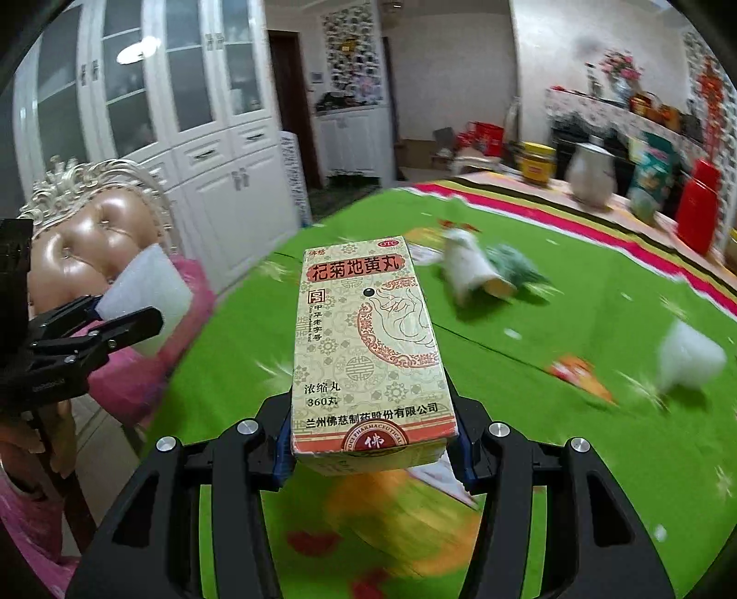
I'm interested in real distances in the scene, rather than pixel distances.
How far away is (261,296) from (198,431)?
0.600ft

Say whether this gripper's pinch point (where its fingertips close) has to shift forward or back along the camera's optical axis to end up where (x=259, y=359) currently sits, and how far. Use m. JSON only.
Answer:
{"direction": "forward", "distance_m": 0.121}

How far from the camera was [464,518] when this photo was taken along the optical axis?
0.425 feet

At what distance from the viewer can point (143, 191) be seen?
52.3 cm

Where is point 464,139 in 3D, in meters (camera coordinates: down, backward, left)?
(-2.088, -3.007, -1.168)

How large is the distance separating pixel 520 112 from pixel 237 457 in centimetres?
280.8

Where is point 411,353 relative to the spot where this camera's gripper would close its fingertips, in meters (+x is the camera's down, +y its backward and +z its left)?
(-0.020, 0.036, -0.012)

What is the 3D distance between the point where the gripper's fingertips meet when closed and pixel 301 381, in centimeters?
4.8

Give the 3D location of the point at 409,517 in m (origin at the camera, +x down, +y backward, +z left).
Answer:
(0.128, -0.136, -0.023)

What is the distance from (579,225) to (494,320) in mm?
354

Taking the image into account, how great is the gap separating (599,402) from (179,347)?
411 mm

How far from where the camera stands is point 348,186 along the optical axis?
3206mm

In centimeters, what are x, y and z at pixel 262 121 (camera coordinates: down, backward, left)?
(-120.6, -148.8, 71.4)

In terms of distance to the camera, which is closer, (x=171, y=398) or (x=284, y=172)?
(x=171, y=398)

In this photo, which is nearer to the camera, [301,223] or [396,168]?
[301,223]

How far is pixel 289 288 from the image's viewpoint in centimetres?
33.4

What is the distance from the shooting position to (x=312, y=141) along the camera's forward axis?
291.9 cm

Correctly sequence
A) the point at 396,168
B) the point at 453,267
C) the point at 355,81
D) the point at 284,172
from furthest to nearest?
the point at 396,168
the point at 355,81
the point at 284,172
the point at 453,267

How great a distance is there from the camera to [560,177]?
160.7 cm

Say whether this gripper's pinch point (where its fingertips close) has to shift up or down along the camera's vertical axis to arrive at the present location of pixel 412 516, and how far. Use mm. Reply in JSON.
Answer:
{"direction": "down", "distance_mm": 91}

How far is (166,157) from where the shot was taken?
1034mm

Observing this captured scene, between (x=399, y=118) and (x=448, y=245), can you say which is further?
(x=399, y=118)

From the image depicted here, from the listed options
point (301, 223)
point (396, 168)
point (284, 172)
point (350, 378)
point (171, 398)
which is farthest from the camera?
point (396, 168)

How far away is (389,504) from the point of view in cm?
14.4

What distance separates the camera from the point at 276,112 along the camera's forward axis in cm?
154.5

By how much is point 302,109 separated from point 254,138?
5.513 feet

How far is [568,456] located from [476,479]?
29 mm
